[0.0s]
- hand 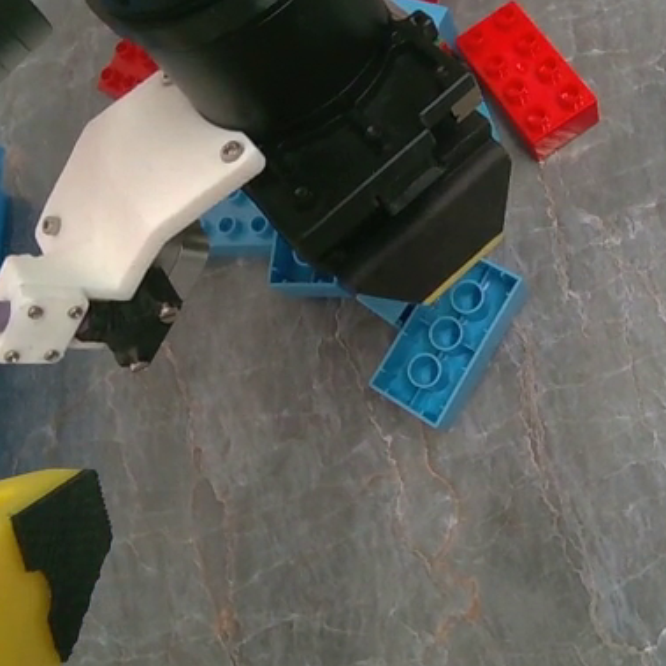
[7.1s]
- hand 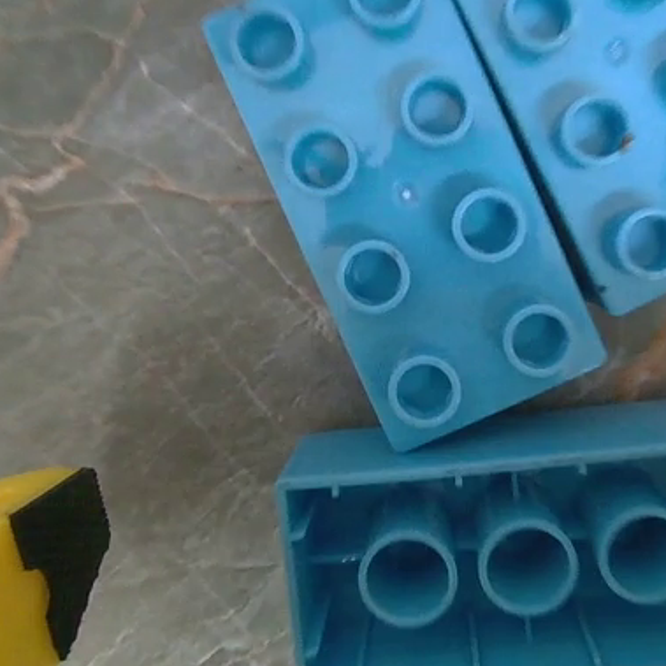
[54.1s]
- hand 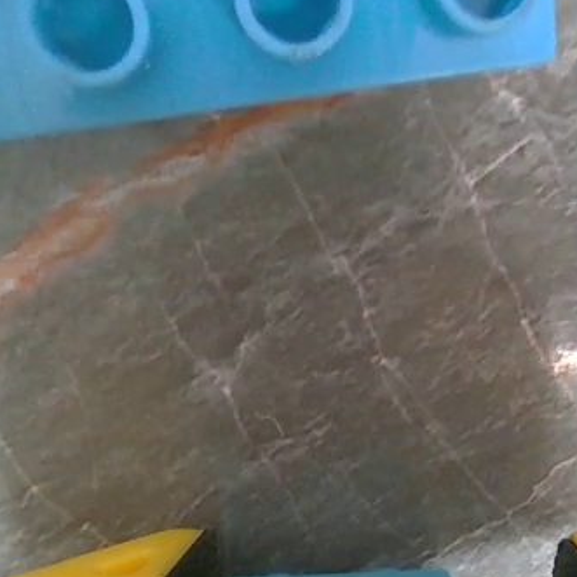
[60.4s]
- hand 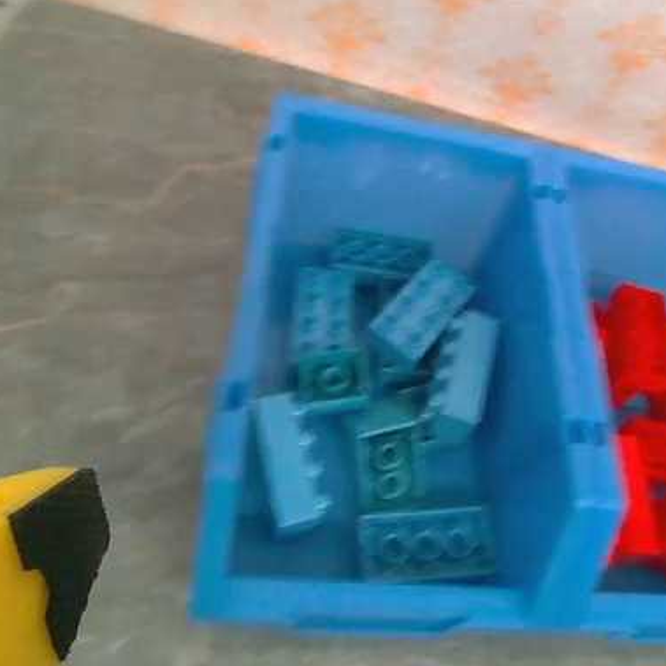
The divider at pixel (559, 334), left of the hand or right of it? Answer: right
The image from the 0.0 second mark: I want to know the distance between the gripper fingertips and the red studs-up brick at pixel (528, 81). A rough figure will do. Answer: roughly 9 inches
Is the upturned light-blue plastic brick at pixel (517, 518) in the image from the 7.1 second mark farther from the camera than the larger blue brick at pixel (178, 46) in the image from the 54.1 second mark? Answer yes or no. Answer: yes
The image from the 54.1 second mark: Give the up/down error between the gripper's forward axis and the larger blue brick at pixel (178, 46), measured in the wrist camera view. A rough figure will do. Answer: 3 inches up
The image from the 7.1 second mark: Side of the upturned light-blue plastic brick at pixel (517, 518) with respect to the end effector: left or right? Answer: right
